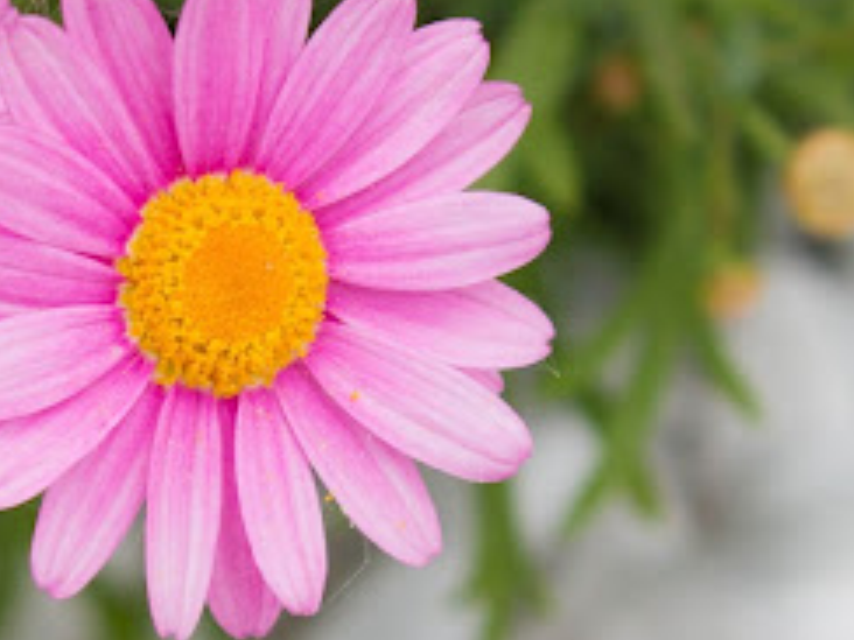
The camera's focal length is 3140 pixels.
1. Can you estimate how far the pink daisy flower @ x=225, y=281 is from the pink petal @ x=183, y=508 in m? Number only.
0.013
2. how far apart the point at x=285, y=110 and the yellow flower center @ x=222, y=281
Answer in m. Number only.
0.010
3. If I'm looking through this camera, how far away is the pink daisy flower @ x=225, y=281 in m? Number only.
0.180
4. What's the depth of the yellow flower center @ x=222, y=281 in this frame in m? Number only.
0.180
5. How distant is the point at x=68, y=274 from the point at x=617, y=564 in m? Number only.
0.159
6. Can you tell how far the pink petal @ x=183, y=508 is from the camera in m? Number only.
0.180
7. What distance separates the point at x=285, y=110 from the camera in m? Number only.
0.180
